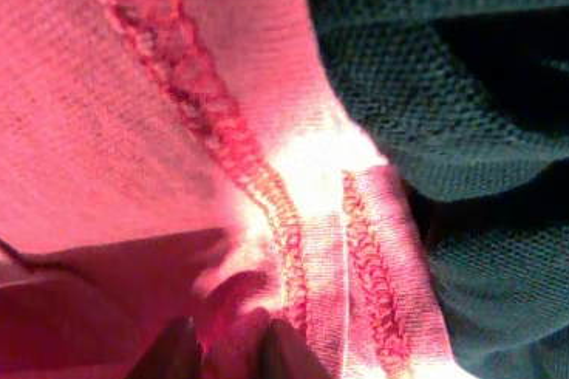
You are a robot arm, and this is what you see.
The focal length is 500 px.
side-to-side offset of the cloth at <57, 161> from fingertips 2.1 cm left, approximately.
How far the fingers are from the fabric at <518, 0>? Distance is 7.7 cm.
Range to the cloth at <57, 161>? Somewhere near 6.2 cm.
